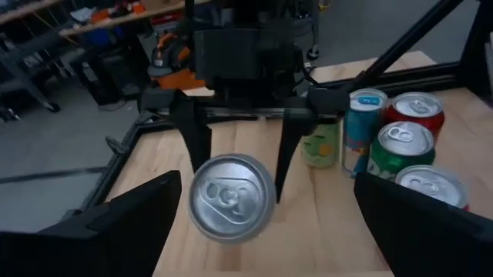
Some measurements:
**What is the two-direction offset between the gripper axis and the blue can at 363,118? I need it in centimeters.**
right by 13.5 cm / down by 2.6 cm

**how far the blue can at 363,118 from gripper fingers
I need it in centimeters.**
25.0 cm

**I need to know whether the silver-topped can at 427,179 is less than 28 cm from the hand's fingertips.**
yes

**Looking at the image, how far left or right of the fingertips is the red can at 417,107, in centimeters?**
right by 19.9 cm

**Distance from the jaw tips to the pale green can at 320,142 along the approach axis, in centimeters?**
25.6 cm

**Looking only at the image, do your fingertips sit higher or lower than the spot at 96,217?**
higher

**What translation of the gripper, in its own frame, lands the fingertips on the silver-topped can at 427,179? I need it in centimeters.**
right by 15.8 cm / down by 5.9 cm / forward by 11.1 cm

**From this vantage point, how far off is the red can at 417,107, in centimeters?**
30.7 cm

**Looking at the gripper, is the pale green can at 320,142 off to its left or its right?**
right

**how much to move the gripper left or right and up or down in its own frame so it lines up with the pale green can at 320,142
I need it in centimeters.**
right by 9.8 cm / down by 7.6 cm

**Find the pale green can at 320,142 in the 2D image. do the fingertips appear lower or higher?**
lower

